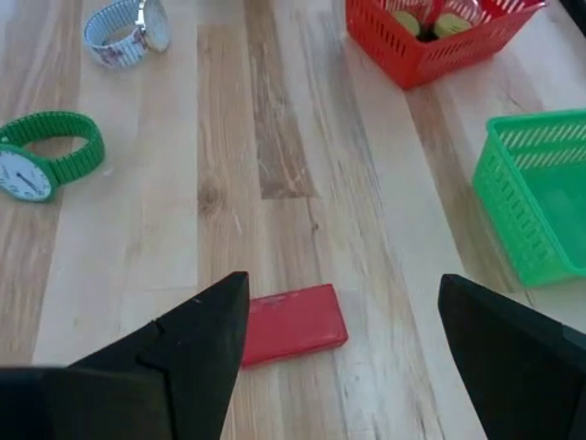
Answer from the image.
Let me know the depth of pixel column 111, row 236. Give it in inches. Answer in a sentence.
The camera sees pixel column 111, row 236 at a depth of 10.1 in.
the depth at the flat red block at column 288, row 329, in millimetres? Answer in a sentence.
The flat red block at column 288, row 329 lies at roughly 221 mm from the camera.
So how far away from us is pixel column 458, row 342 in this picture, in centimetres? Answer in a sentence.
In this image, the depth of pixel column 458, row 342 is roughly 9.3 cm.
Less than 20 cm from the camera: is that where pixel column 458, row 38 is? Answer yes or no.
no
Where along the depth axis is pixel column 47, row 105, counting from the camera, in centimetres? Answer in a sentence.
The depth of pixel column 47, row 105 is 30.6 cm.
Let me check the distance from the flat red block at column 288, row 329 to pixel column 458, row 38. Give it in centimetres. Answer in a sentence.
The vector from the flat red block at column 288, row 329 to pixel column 458, row 38 has a length of 26.7 cm.
